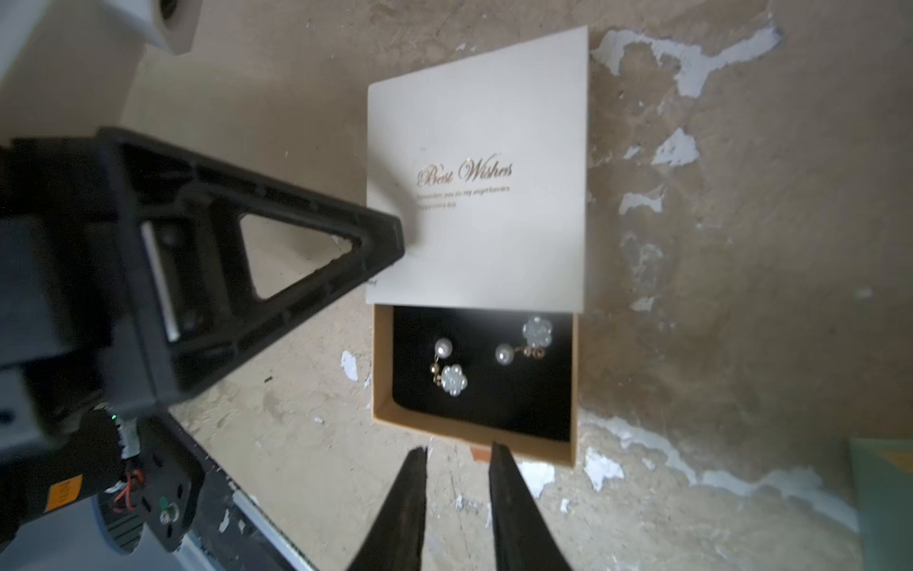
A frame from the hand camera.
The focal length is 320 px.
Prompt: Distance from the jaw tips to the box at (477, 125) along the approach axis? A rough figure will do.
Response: around 7 cm

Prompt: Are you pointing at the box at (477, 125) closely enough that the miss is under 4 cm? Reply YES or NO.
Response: NO

